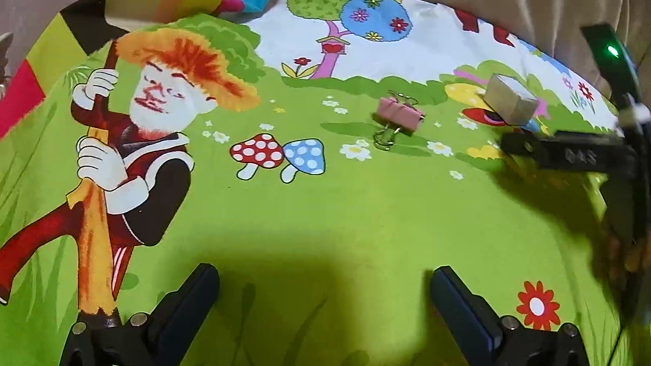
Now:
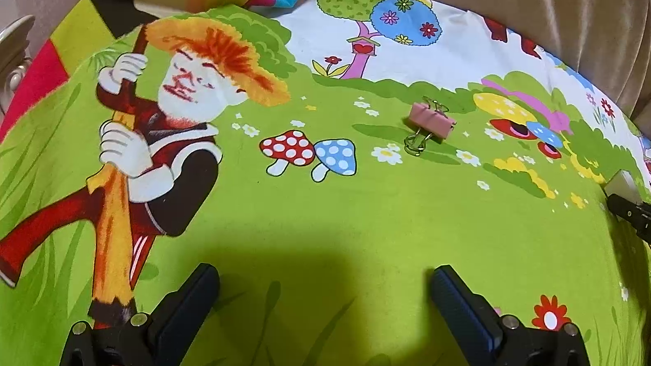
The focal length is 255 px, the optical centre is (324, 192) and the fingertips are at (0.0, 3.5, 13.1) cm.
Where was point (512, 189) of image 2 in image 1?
[487, 177]
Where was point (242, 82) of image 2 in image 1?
[211, 89]
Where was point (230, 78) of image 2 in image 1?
[200, 86]
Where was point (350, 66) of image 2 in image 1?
[319, 66]
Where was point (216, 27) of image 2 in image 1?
[185, 37]
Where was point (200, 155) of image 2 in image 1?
[172, 165]
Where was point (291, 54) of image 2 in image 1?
[260, 59]
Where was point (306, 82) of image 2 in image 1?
[276, 84]
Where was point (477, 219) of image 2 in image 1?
[452, 210]
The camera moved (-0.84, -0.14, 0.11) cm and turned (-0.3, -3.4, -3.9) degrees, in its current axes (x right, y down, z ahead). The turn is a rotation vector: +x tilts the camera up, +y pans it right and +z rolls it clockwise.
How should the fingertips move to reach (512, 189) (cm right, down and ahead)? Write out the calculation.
In image 1: (487, 177)
Lens distortion: too large to triangulate
Depth by eye ~ 14.4 cm
Right of the camera ~ 13.3 cm
Down from the camera ~ -0.2 cm
From the fingertips = (right, down, depth) - fingertips = (13.3, -0.2, 14.4) - (0.0, 3.5, 13.1) = (13.3, -3.7, 1.3) cm
If I closed now, would that point be between the fingertips? no
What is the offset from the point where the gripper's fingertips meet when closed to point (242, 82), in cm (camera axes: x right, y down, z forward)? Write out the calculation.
In image 1: (211, 89)
Lens distortion: too large to triangulate
Depth by eye ~ 18.1 cm
Right of the camera ~ -6.5 cm
Down from the camera ~ -8.7 cm
From the fingertips = (right, down, depth) - fingertips = (-6.5, -8.7, 18.1) - (0.0, 3.5, 13.1) = (-6.5, -12.2, 5.0) cm
If I closed now, would that point be between the fingertips? no
